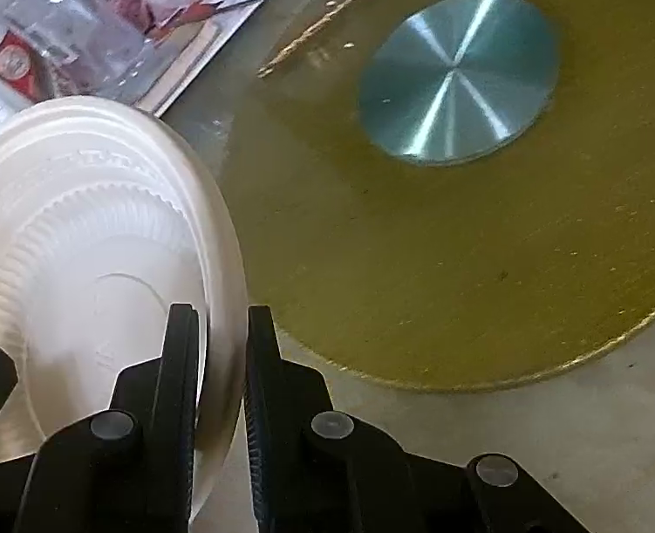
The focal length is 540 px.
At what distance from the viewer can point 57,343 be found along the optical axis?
0.586ft

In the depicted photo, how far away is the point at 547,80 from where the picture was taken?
0.240m

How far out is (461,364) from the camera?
21.5 cm

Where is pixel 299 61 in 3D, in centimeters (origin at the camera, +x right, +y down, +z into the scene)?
(-1.6, -13.9, 34.9)

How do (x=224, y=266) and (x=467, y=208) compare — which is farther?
(x=467, y=208)

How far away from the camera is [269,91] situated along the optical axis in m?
0.355

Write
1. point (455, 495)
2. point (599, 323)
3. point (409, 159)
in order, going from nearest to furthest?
point (455, 495), point (599, 323), point (409, 159)

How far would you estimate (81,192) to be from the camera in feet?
0.547

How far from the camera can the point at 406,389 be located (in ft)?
0.748

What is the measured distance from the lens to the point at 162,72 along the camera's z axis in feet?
1.363

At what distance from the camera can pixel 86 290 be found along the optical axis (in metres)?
0.174

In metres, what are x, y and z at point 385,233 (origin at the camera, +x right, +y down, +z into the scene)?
(0.029, -0.016, 0.261)

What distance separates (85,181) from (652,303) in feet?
0.702

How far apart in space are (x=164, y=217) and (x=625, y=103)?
0.208 meters

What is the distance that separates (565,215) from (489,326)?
5.7 centimetres

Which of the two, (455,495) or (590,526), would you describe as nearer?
(455,495)

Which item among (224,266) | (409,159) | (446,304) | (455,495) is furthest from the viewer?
(409,159)

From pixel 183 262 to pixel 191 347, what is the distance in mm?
61

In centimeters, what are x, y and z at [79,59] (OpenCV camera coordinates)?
(-23.1, -19.5, 44.3)

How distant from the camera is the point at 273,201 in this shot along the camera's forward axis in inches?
12.21

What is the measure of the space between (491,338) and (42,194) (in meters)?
0.180

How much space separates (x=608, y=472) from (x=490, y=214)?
0.406ft

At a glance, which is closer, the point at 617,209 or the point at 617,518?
the point at 617,518
